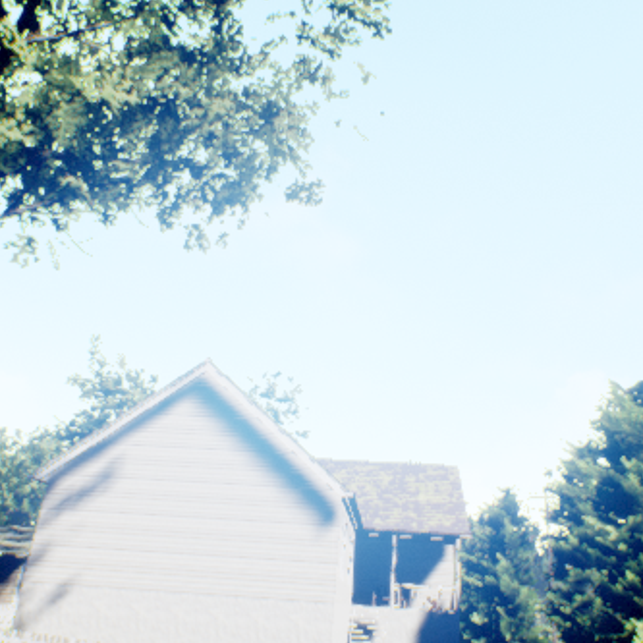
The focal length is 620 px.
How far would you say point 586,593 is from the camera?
71.5 feet

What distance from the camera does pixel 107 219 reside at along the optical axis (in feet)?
76.5

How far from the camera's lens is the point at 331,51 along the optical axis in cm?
1610

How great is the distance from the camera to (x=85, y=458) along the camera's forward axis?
21.9 metres

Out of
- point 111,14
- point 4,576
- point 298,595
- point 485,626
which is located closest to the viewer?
point 111,14

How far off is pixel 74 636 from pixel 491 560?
29467 mm

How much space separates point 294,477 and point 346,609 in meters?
8.18

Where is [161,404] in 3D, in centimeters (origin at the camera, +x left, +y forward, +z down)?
(573, 2252, 308)

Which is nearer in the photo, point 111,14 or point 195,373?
point 111,14

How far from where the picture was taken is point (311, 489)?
20672mm

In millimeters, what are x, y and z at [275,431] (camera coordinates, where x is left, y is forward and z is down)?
(1534, 21126, 3842)

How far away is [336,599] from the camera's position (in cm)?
2001

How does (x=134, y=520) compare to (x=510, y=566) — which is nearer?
(x=134, y=520)

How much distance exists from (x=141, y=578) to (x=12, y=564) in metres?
29.3

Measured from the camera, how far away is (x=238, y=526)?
20.4 metres

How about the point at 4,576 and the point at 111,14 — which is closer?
the point at 111,14

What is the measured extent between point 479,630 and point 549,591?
18736mm

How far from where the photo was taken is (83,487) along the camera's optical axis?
2148cm

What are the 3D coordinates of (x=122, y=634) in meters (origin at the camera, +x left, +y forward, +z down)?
(6.20, 19.32, 9.89)

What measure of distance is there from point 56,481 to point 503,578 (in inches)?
1144

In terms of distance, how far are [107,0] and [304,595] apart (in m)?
17.2

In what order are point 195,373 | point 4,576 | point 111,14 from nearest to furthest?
1. point 111,14
2. point 195,373
3. point 4,576

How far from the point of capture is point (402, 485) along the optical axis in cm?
3309
